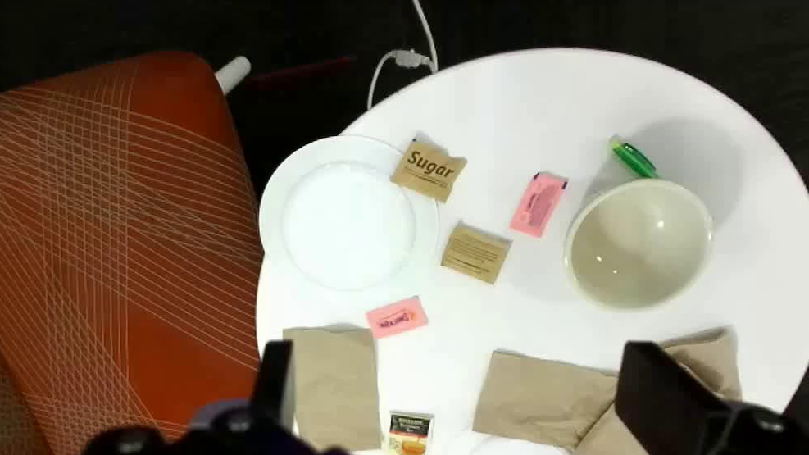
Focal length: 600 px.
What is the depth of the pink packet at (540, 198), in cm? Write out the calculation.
True span ≈ 6.4 cm
Edge pixels: (523, 233), (552, 174)
Span in pixels = √((552 - 523)² + (233 - 174)²) = 66 px
Depth = focal length · true span / span in pixels = 600 · 6.4 / 66 = 58.2 cm
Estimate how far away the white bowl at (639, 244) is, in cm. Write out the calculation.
True span ≈ 12.1 cm
Edge pixels: (612, 188), (667, 299)
Span in pixels = √((667 - 612)² + (299 - 188)²) = 124 px
Depth = focal length · true span / span in pixels = 600 · 12.1 / 124 = 58.5 cm
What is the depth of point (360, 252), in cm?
62.7
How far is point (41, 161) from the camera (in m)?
0.872
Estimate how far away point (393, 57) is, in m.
1.186
